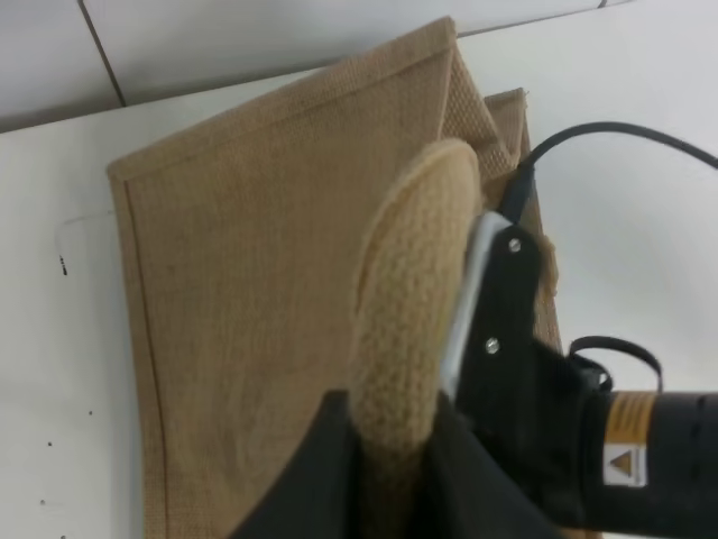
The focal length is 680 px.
(1) Find the distance between the spot at pixel (617, 57) and the camera.
Solution: about 46.4 cm
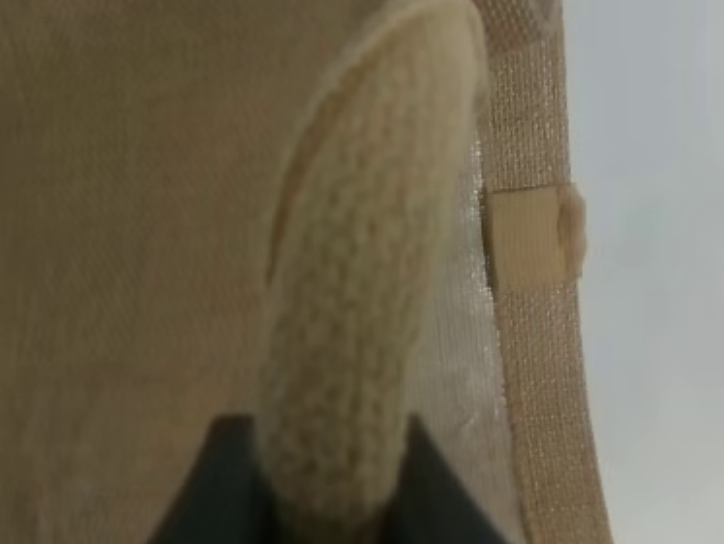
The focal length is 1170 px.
(2) Find the distance between the spot at pixel (606, 278) and the camera.
Solution: about 38.4 cm
